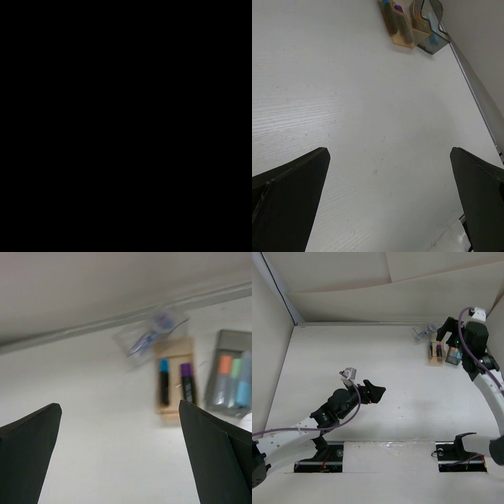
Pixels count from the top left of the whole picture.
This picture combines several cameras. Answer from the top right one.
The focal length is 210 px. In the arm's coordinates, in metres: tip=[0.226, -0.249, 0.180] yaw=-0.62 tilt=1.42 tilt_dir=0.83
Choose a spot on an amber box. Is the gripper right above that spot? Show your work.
Amber box: pixel (401, 31)
Spot straight below the gripper: (312, 190)
Error right in the picture ≈ 0.131 m
Error up in the picture ≈ 0.390 m
Picture right, in the arm's axes = (cos(yaw), sin(yaw)) = (cos(-0.62), sin(-0.62)) = (0.814, -0.581)
Picture up, in the arm's axes = (-sin(yaw), cos(yaw)) = (0.581, 0.814)
Move = error right × picture right + error up × picture up = 0.131 × (0.814, -0.581) + 0.390 × (0.581, 0.814) = (0.333, 0.241) m
Goal = tip + move = (0.226, -0.249) + (0.333, 0.241) = (0.559, -0.008) m
Length of the move = √(0.333² + 0.241²) = 0.411 m
Lined up (within 0.02 m)? 0.411 ≥ 0.02, so no
